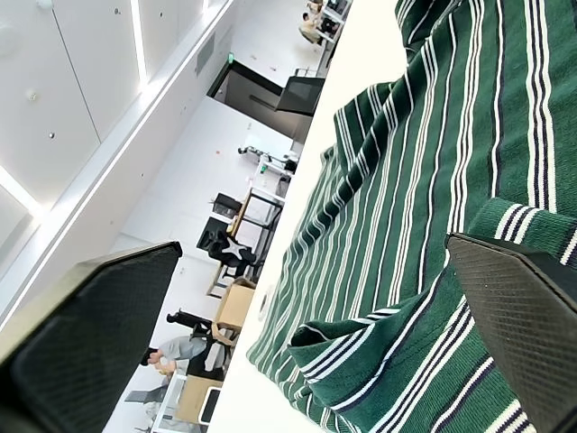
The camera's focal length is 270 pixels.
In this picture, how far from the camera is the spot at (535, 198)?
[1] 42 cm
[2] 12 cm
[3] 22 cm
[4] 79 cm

[2] 12 cm

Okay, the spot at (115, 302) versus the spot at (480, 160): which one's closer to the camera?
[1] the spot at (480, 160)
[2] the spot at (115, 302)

[2] the spot at (115, 302)

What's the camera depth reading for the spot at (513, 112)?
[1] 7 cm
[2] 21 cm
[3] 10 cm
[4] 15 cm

[4] 15 cm

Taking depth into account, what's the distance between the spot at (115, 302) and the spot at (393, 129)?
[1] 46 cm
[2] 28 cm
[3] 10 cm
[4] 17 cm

[2] 28 cm

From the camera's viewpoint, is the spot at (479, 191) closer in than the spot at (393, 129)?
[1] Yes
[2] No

[1] Yes

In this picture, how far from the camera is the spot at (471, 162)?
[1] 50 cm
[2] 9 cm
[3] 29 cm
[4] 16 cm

[4] 16 cm

